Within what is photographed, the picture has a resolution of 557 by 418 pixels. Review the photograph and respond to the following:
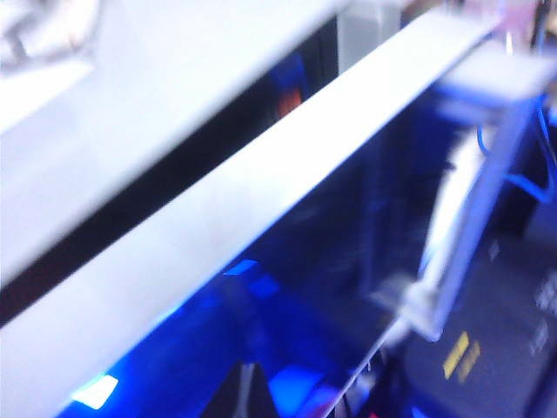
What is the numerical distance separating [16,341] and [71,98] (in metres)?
0.12

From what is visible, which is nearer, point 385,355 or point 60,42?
point 60,42

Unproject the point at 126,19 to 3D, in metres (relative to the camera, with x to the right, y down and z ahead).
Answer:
(-0.094, -0.112, 0.233)

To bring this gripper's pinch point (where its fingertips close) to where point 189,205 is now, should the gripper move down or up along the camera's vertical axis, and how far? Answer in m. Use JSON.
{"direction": "up", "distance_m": 0.040}

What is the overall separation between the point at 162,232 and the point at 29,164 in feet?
0.24

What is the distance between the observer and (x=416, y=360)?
0.58m

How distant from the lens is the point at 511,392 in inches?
21.10

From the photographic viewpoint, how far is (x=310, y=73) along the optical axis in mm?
225

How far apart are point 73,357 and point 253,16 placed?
189 millimetres

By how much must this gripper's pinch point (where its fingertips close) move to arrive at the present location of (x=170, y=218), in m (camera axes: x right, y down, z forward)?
(-0.028, -0.035, 0.031)

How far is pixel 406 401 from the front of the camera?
598 millimetres

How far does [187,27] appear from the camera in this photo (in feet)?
0.71

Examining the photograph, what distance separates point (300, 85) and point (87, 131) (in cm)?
11.4

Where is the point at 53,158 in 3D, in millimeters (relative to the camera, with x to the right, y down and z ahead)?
(-91, -20, 155)

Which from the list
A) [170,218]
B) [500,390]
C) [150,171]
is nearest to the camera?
[170,218]

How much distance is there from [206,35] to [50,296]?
0.15 m

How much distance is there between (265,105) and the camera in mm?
198

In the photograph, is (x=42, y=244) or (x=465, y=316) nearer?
(x=42, y=244)

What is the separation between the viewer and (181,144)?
158 mm

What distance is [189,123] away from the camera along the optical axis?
0.16 metres

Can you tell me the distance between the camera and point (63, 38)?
0.719 feet

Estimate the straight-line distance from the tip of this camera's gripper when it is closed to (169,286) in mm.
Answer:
32

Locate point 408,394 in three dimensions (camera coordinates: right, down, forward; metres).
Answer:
(0.181, 0.274, 0.589)

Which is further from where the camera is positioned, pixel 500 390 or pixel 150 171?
pixel 500 390

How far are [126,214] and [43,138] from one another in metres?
0.05

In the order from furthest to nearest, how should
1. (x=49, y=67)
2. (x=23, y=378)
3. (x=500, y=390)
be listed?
1. (x=500, y=390)
2. (x=49, y=67)
3. (x=23, y=378)

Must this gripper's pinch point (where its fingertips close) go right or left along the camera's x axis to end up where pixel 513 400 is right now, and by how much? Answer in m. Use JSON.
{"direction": "right", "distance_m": 0.314}
